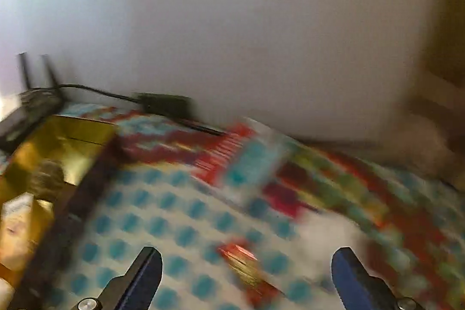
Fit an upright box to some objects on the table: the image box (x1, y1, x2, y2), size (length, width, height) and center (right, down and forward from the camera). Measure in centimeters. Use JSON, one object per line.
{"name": "red candy wrapper", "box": [217, 242, 280, 309], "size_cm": [6.3, 2.5, 2.0], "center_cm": [1.3, 10.1, 21.2]}

